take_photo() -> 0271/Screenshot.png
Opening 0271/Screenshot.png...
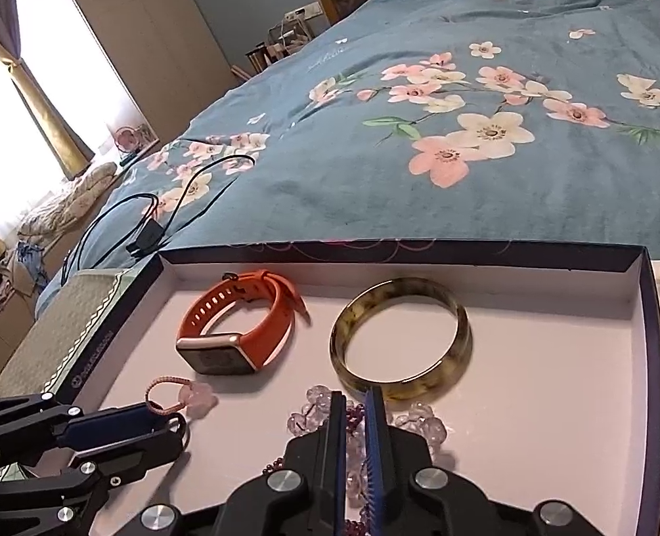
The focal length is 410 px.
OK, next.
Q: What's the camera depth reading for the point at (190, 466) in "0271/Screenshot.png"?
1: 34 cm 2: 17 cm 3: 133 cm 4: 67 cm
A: 2
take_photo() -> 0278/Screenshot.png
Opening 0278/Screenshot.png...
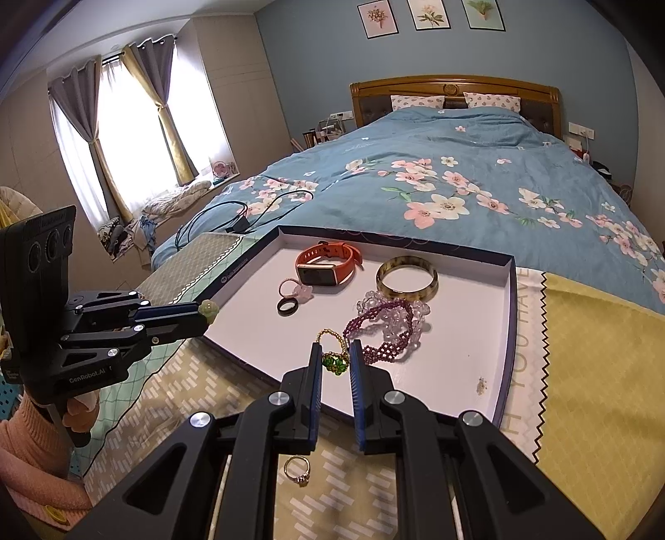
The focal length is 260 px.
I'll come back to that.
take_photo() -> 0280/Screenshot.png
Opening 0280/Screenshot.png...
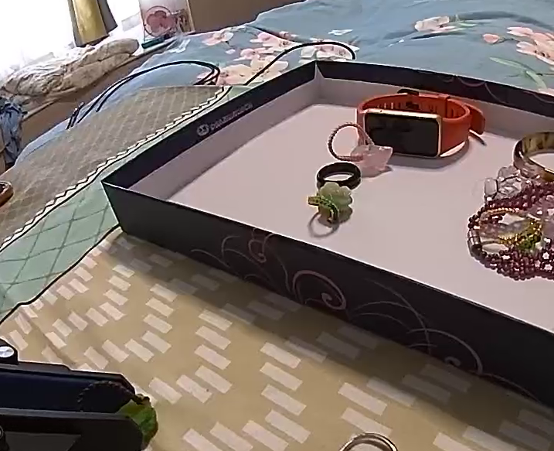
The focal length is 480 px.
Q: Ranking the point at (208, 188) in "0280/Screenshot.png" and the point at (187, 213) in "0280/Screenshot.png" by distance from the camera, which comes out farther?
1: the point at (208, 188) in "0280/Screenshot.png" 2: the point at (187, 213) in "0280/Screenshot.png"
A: 1
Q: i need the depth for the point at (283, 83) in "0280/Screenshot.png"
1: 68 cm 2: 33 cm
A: 2
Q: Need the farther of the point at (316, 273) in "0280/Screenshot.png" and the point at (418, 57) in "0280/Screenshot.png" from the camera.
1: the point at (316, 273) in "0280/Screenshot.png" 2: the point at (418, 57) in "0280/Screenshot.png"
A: 2
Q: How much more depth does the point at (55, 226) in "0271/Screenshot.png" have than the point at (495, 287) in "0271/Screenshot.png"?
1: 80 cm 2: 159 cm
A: 2
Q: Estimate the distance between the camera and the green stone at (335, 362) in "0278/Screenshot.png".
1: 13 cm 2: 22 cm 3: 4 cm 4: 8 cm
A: 1
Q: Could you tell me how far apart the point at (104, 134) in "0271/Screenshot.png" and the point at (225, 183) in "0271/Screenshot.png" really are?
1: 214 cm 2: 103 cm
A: 1
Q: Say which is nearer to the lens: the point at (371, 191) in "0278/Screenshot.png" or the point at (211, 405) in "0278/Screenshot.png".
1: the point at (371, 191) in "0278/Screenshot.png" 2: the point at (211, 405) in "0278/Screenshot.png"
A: 2
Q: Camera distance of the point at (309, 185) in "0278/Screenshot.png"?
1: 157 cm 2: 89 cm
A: 2
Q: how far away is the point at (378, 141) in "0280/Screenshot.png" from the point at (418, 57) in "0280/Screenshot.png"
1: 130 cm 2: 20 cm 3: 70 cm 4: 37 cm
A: 4
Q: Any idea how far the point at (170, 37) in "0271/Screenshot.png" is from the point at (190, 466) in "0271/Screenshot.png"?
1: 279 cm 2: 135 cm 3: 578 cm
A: 1
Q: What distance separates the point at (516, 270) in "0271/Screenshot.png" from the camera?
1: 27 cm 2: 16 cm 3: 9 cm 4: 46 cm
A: 2
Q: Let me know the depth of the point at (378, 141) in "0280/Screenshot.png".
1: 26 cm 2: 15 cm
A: 1
